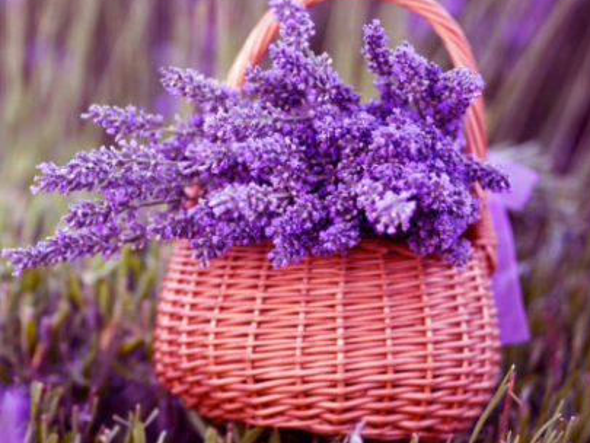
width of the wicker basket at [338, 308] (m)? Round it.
My estimate is 0.19 m.
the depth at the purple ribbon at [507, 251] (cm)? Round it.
I'd estimate 68 cm.
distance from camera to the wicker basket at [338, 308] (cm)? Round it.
56 cm, roughly.
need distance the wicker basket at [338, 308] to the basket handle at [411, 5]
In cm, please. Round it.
Around 19 cm, point to point.
